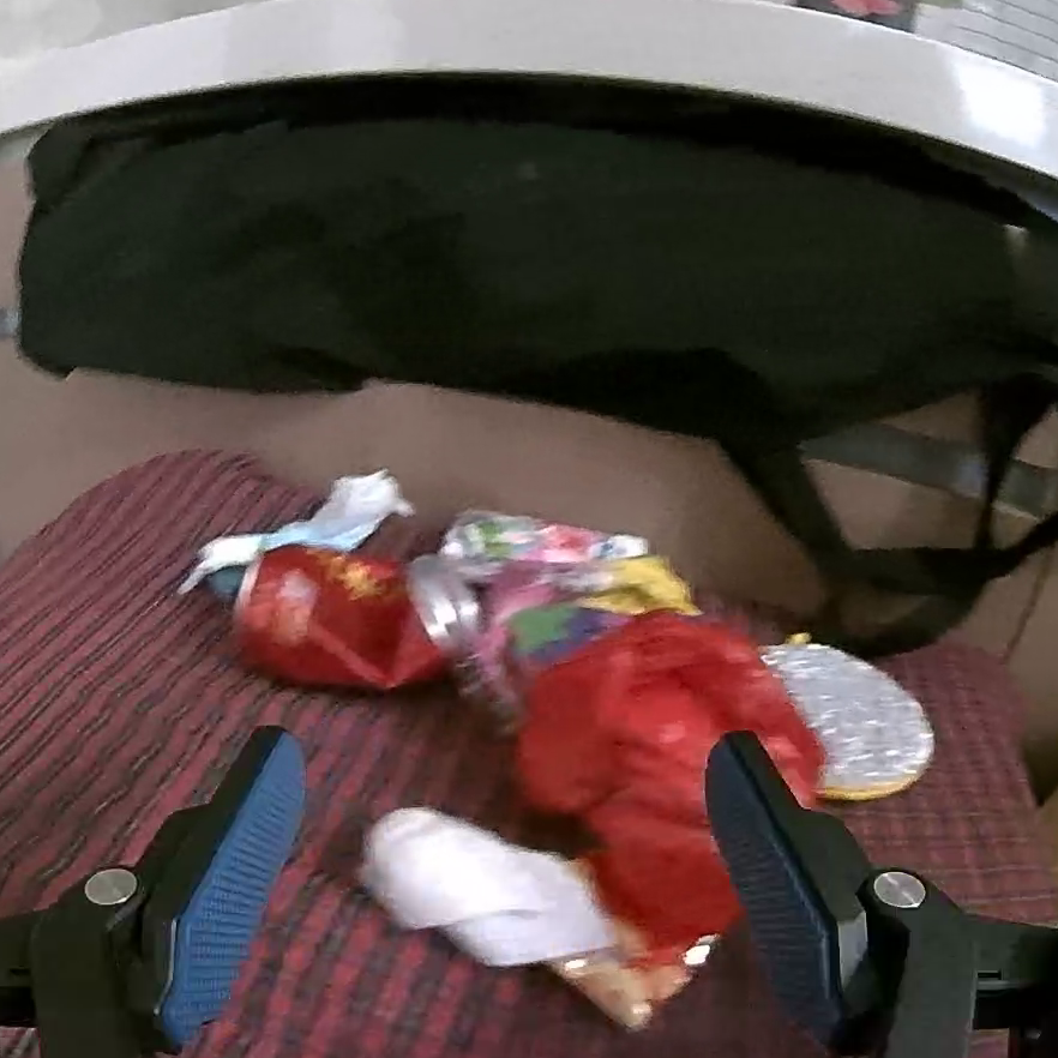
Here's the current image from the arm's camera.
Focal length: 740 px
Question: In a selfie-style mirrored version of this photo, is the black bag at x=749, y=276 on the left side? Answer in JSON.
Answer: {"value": "yes"}

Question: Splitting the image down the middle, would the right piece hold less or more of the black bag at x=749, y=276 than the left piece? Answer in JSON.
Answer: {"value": "more"}

